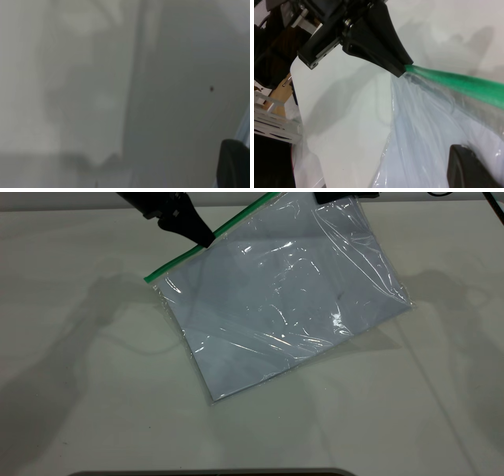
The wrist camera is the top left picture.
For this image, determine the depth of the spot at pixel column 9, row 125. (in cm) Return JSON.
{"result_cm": 20.4}
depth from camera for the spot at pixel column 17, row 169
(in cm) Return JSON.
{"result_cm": 20.0}
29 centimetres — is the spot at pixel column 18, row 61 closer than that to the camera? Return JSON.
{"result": true}
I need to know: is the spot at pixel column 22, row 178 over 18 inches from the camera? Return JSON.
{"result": false}
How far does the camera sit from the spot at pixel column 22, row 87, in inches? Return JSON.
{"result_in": 8.3}
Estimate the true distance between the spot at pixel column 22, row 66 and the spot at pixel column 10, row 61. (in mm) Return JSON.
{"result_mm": 9}
